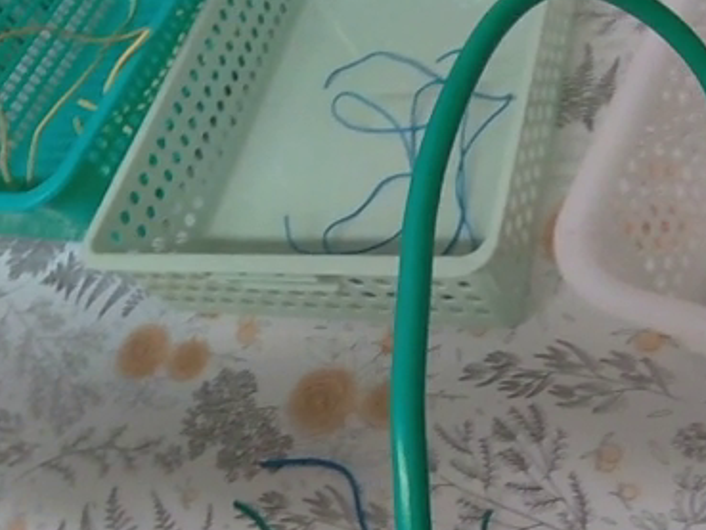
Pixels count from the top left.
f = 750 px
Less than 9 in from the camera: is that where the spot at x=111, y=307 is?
no
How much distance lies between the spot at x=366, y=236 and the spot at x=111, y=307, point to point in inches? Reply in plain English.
It's about 7.7 in.
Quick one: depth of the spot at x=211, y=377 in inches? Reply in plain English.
The depth is 18.4 in.
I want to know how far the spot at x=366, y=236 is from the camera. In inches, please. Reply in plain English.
Somewhere near 18.5 in.
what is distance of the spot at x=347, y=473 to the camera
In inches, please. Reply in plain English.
Its depth is about 15.2 in.
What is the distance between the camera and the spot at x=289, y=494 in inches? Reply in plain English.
Around 15.7 in.
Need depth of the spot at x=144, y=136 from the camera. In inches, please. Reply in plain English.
I'd say 19.3 in.
